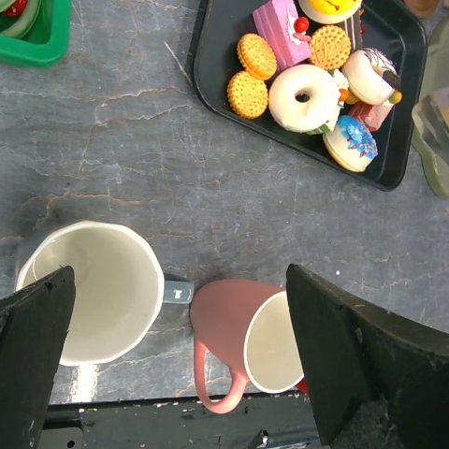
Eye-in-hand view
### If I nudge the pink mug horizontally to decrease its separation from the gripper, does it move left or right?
left

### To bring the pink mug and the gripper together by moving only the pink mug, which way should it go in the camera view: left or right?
left

